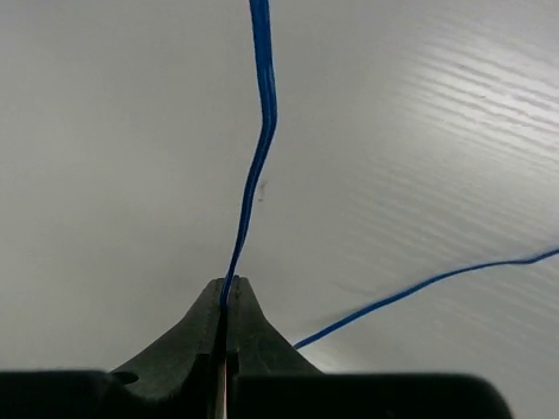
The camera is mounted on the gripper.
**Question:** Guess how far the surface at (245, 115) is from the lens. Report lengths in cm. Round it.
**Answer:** 22 centimetres

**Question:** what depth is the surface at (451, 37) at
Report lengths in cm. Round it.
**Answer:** 21 centimetres

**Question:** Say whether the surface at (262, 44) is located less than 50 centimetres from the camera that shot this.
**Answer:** Yes

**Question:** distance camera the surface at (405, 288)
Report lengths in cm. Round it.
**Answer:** 21 centimetres

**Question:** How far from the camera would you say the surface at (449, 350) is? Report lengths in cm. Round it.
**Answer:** 21 centimetres

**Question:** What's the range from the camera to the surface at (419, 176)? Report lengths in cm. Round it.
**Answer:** 21 centimetres

